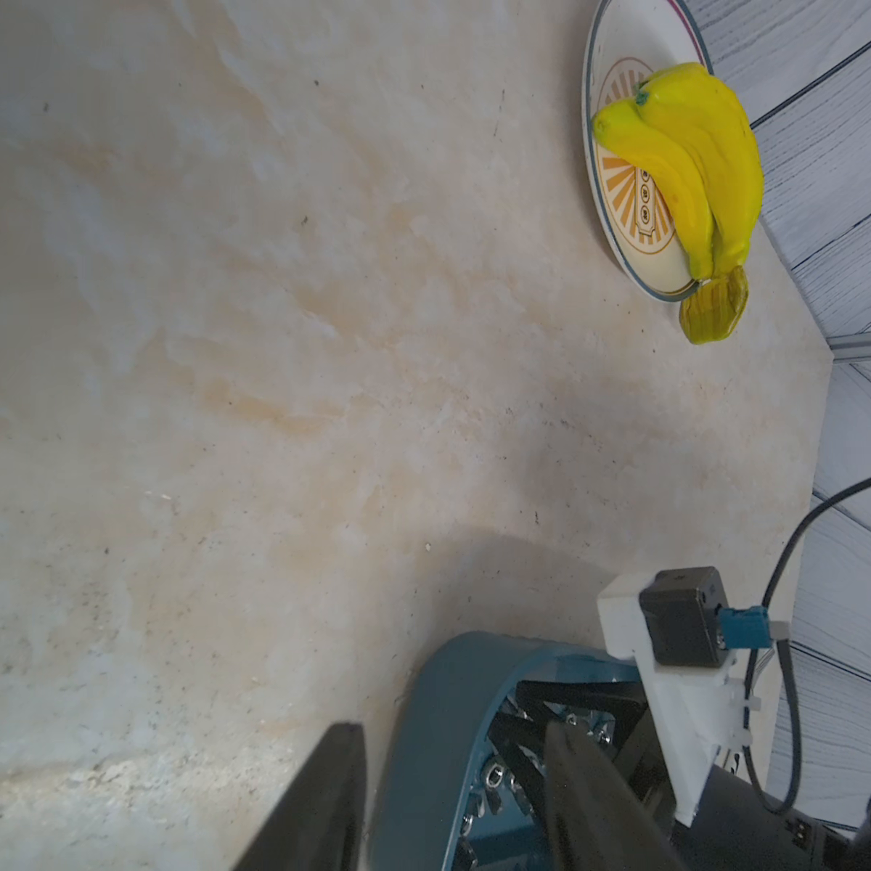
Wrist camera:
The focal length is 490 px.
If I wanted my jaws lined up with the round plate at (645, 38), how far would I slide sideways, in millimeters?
right: 151 millimeters
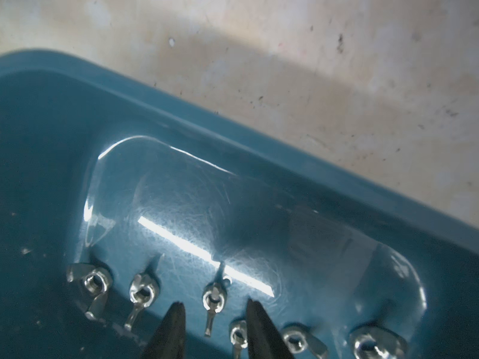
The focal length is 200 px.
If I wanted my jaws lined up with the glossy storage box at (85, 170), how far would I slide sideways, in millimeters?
left: 86 millimeters
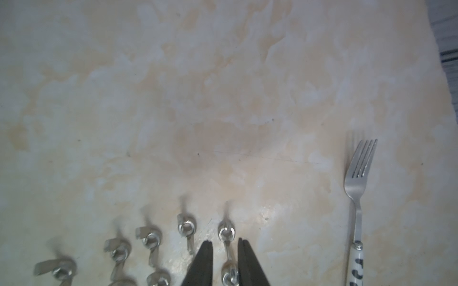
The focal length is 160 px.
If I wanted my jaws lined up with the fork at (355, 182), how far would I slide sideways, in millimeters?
right: 119 millimeters
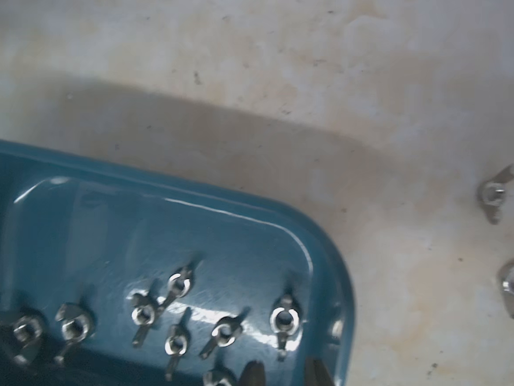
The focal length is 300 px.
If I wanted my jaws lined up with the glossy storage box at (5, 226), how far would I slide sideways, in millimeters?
left: 197 millimeters
